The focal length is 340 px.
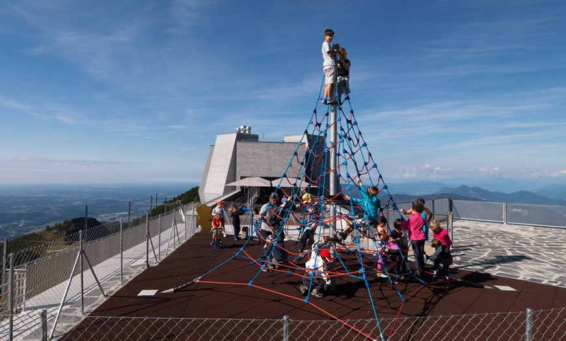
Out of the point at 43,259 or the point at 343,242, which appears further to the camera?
the point at 343,242

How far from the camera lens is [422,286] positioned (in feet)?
23.8

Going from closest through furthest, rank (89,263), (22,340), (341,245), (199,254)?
1. (22,340)
2. (89,263)
3. (341,245)
4. (199,254)

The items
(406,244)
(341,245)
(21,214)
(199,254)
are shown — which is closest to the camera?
(341,245)

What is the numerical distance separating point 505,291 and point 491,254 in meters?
3.86

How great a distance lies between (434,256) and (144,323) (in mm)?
5859

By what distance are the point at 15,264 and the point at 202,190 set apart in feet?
82.3

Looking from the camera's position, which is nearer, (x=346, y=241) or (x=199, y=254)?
(x=199, y=254)

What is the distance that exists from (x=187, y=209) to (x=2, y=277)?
13.1 metres

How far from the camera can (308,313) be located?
5656 millimetres

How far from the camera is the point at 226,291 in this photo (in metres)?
6.83

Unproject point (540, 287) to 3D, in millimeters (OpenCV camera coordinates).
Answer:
(5443, 2470, 7254)

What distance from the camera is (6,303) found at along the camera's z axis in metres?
6.00

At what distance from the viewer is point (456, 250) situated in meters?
10.9

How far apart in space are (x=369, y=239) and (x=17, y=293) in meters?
8.60

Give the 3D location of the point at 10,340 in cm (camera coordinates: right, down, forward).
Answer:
(-324, 201, 407)

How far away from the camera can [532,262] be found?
9445 millimetres

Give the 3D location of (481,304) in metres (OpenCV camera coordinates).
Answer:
(3.60, 2.42, 6.20)

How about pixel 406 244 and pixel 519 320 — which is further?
pixel 406 244

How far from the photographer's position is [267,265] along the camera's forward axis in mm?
8453

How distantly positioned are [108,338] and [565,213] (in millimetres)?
18324

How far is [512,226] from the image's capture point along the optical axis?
1606 centimetres

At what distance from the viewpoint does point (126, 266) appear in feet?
29.2
